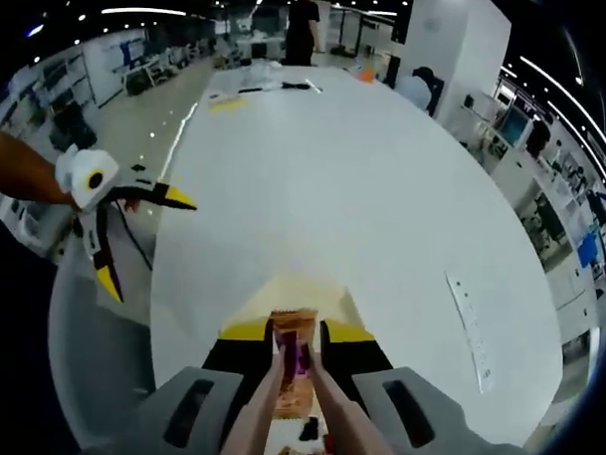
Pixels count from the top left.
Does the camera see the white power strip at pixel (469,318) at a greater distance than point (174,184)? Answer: No
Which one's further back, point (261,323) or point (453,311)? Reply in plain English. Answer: That's point (453,311).
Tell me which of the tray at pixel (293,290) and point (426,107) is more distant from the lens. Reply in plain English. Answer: Point (426,107), I'd say.
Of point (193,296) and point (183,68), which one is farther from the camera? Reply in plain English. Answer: Point (183,68) is farther.
